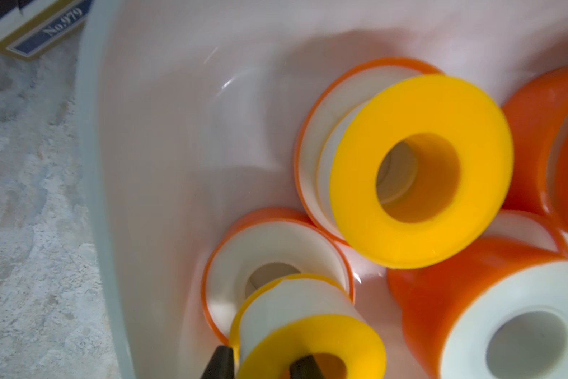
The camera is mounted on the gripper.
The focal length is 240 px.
To centre the yellow tape roll at (432, 111) by extending the frame, which side should I extend, right or left?
right
Turn the image a quarter turn anticlockwise: which of the white-faced orange roll at (506, 315) or the yellow tape roll at (432, 111) is then nearer the right-hand edge?
the white-faced orange roll
Suppose the photo is turned upside down. Does the white-faced orange roll at (506, 315) end up nearer the bottom than the yellow tape roll at (432, 111)?
no
